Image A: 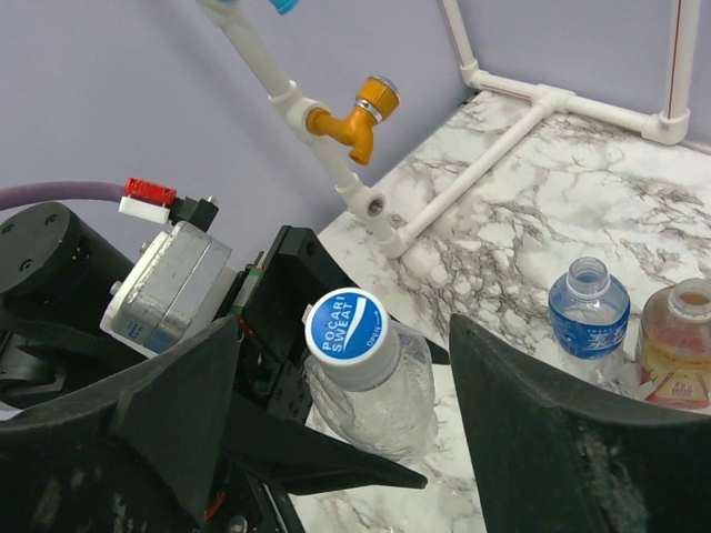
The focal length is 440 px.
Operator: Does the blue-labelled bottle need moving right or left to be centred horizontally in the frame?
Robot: left
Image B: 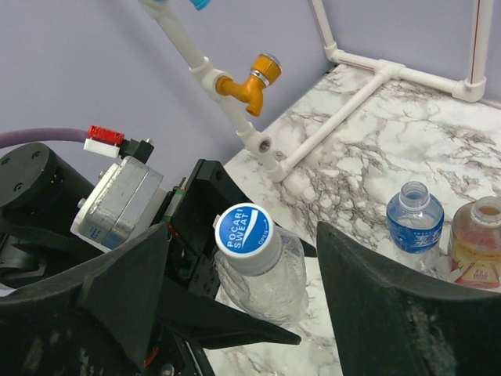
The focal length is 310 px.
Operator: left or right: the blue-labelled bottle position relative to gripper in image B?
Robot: right
